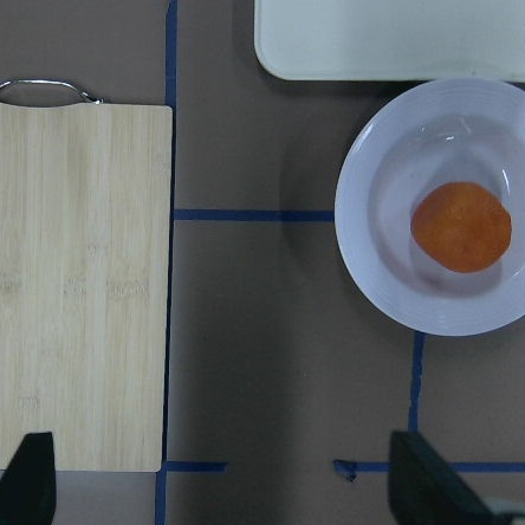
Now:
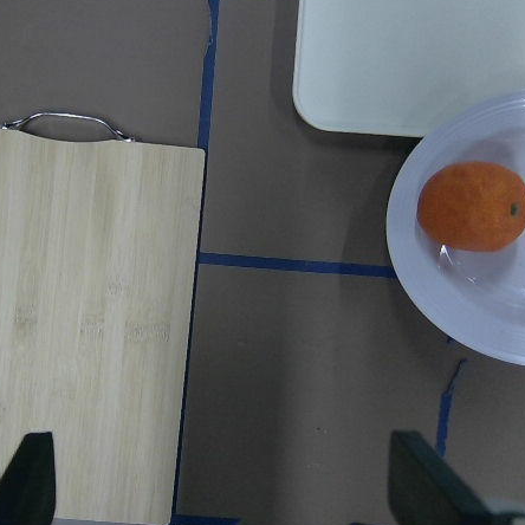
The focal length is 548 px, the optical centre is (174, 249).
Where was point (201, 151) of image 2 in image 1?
[168, 109]
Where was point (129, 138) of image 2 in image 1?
[98, 100]
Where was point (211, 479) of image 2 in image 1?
[199, 425]
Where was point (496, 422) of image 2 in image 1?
[471, 356]
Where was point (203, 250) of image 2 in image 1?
[177, 206]
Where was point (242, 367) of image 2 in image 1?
[223, 317]
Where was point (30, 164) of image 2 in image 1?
[2, 133]
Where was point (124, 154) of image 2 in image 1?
[94, 116]
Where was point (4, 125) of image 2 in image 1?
out of view
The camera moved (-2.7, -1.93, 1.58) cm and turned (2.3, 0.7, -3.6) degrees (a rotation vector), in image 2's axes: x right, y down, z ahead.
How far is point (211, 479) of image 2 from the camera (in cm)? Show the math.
In image 1: (199, 425)
Lens distortion: small
Corrected for the turn = (199, 425) rotated by (-2.3, -0.7, 3.6) degrees = (181, 451)
Parallax in x = 181 - 211 = -30 px
Pixels from centre = 181 - 174 = 7 px
Depth = (focal length * move right - pixels from centre * move ahead) / parallax = (548 * (-2.7) - 7 * 1.58) / (-30) = (-1479.6 - 11.06) / (-30) = -1490.66 / (-30) = 49.7 cm
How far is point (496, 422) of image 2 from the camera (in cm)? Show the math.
In image 1: (471, 356)
Lens distortion: small
Corrected for the turn = (471, 356) rotated by (-2.3, -0.7, 3.6) degrees = (457, 397)
Parallax in x = 457 - 496 = -39 px
Pixels from centre = 457 - 174 = 283 px
Depth = (focal length * move right - pixels from centre * move ahead) / parallax = (548 * (-2.7) - 283 * 1.58) / (-39) = (-1479.6 - 447.14) / (-39) = -1926.74 / (-39) = 49.4 cm
